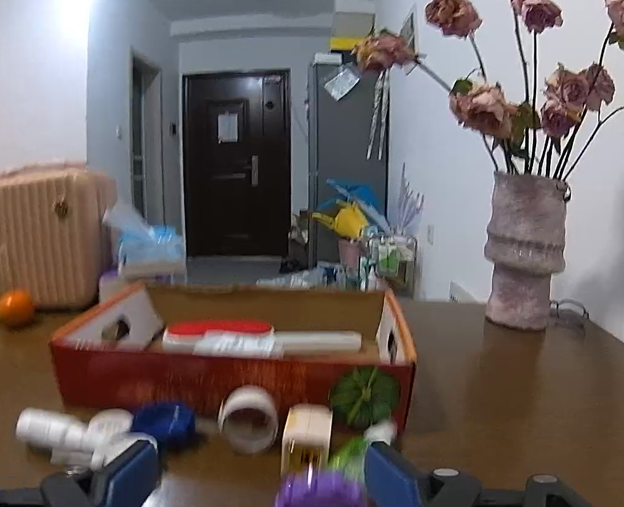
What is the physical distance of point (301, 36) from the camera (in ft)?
14.955

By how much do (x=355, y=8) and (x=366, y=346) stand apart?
3.728 metres

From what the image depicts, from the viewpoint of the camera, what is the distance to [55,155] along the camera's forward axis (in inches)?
103.04

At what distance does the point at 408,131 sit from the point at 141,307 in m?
2.216

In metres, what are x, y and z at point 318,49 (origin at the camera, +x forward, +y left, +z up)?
(4.583, -0.117, 2.234)

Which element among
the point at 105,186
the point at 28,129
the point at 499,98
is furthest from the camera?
the point at 28,129

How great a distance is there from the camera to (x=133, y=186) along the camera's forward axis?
3.659 m

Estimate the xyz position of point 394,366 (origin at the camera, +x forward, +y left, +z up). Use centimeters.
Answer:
(34.3, -6.5, -8.6)

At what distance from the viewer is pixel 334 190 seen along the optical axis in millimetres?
3109

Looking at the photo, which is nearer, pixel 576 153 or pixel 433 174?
pixel 576 153

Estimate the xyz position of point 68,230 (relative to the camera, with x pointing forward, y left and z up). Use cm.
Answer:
(63.7, 37.4, 4.8)

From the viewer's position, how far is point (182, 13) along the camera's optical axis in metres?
4.085

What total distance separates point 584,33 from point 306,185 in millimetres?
4202

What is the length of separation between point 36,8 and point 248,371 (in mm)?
3382

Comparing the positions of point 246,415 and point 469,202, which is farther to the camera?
point 469,202

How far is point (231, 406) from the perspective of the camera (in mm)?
326

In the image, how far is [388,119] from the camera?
10.095 feet

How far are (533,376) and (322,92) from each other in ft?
9.490

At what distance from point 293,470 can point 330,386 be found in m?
0.078

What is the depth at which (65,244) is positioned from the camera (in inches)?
25.19

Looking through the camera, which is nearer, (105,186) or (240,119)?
(105,186)

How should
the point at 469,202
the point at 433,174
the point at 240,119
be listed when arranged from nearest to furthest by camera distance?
the point at 469,202
the point at 433,174
the point at 240,119

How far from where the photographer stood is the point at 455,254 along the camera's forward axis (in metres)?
1.659
